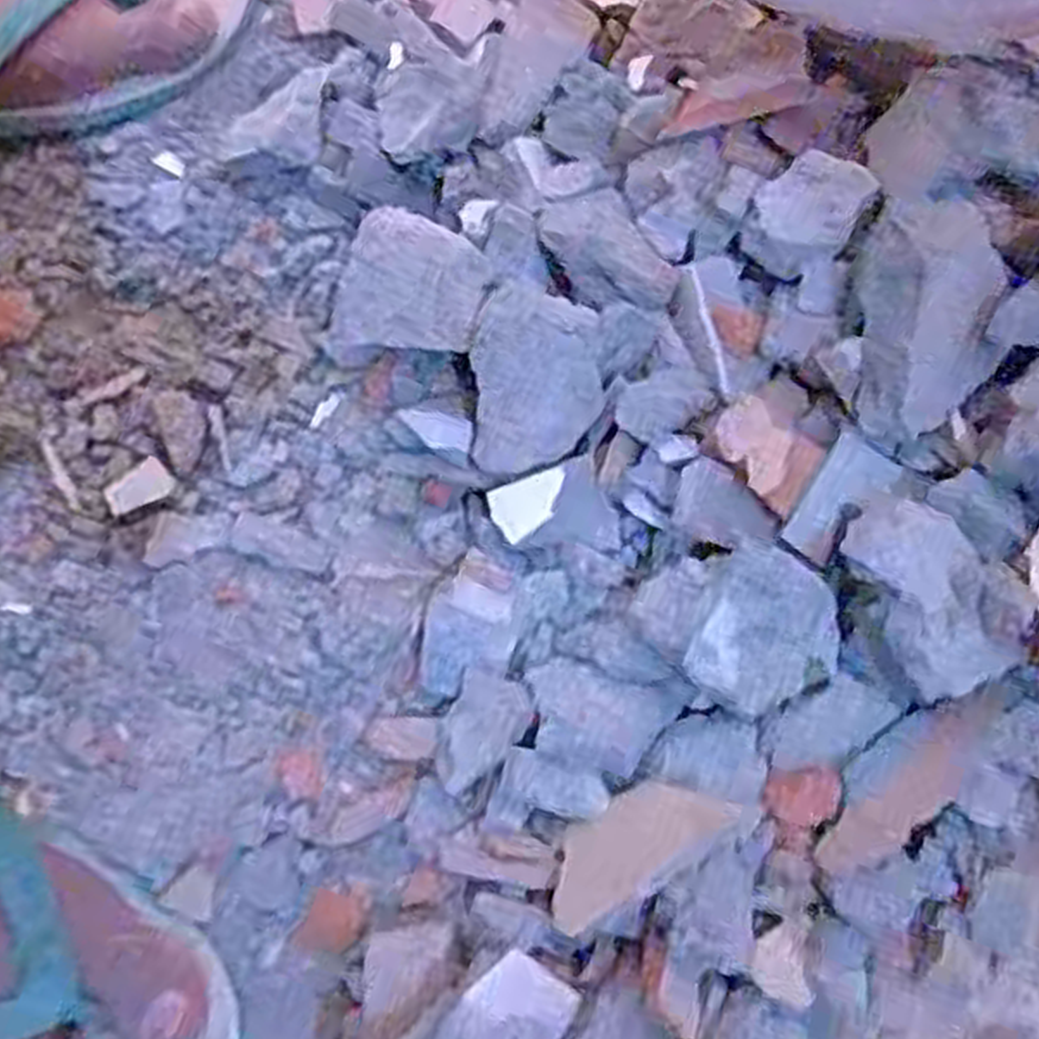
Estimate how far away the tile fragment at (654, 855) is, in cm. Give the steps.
Endpoints: (555, 928), (741, 804)
Actual span ~ 8.5 cm
Span in the image = sqrt((741 - 555)**2 + (928 - 804)**2) = 224 px
Focal length ~ 1130 px
Distance from the camera = focal length * actual span / span in the image = 1130 * 8.5 / 224 = 42.9 cm
